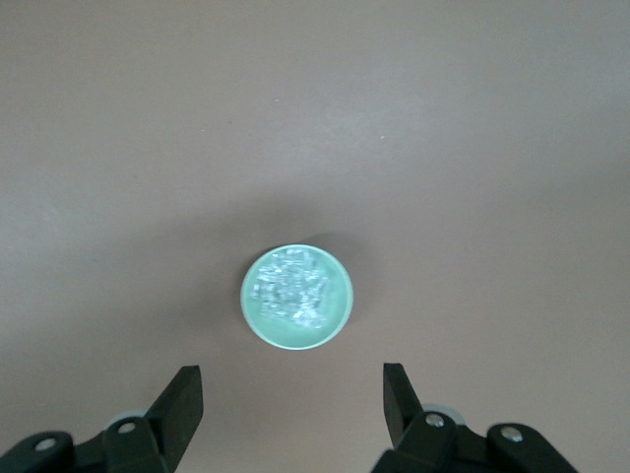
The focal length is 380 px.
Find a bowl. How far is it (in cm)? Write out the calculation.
Pixel: (248, 301)
Edges: (240, 297), (352, 297)
Size in the image = 352 - 240 = 112 px
Actual size ≈ 13.8 cm
Depth = focal length × actual size / size in the image = 380 × 13.8 / 112 = 46.8 cm
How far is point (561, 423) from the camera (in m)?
0.582
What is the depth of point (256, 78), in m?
0.475
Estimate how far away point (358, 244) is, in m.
0.516
